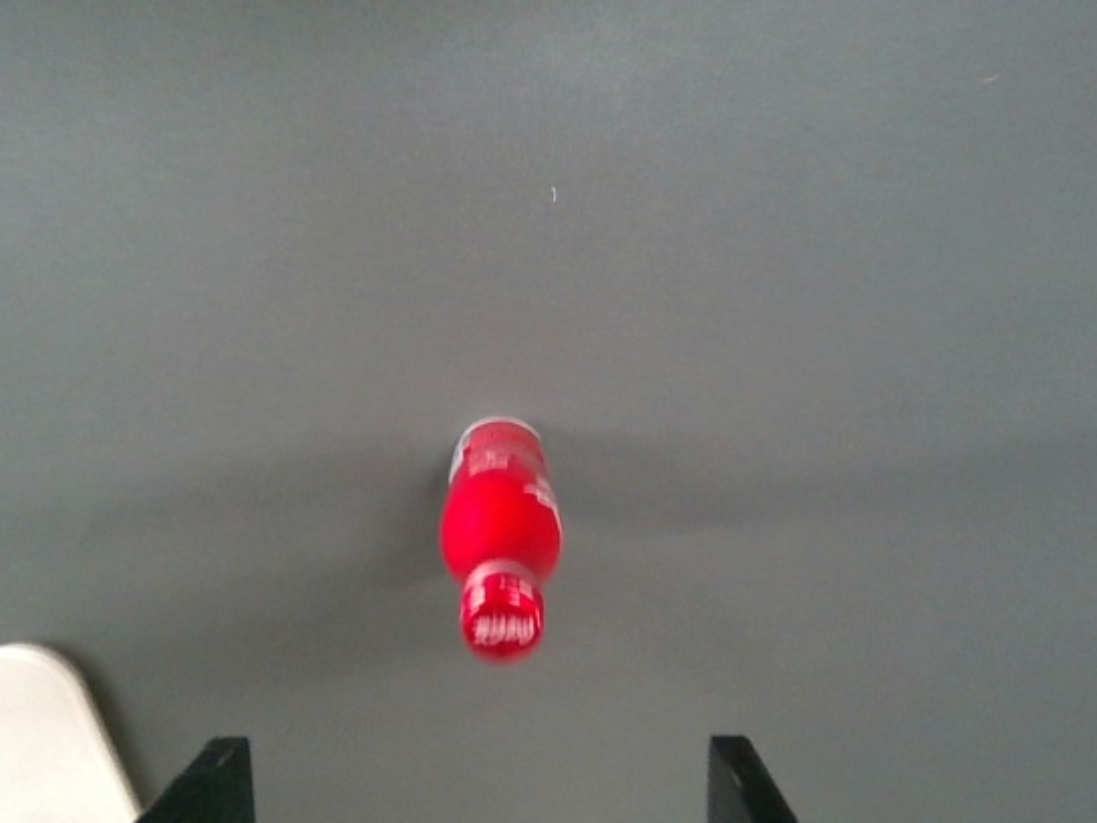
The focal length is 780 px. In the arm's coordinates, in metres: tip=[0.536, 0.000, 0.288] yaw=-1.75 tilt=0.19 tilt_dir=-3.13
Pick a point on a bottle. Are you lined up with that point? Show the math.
Bottle: pixel (502, 534)
Going straight down, the gripper lands at: (481, 490)
Gap right in the picture ≈ 0.008 m
Gap up in the picture ≈ -0.008 m
Picture right, in the arm's axes = (cos(yaw), sin(yaw)) = (cos(-1.75), sin(-1.75)) = (-0.178, -0.984)
Picture up, in the arm's axes = (-sin(yaw), cos(yaw)) = (0.984, -0.178)
Move = gap right * picture right + gap up * picture up = 0.008 * (-0.178, -0.984) + (-0.008) * (0.984, -0.178) = (-0.009, -0.006) m
New position = tip + move = (0.536, 0.000) + (-0.009, -0.006) = (0.527, -0.006) m
Distance to move = sqrt((-0.009)^2 + (-0.006)^2) = 0.011 m
Lined up (within 0.02 m)? 0.011 < 0.02, so yes
